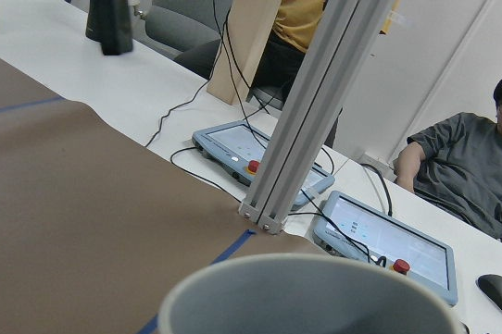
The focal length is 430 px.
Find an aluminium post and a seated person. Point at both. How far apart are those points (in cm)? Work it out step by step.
Aluminium post: at (315, 111), depth: about 51.6 cm
Seated person: at (491, 167), depth: about 162.5 cm
Difference in the image plane: about 81.6 cm
Depth difference = 162.5 - 51.6 = 110.9 cm
Straight-line distance = sqrt(difference in the image plane^2 + depth difference^2) = sqrt(81.6^2 + 110.9^2) = 137.7 cm
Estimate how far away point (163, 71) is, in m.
1.280
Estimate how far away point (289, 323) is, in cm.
15.3
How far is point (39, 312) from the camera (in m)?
0.389
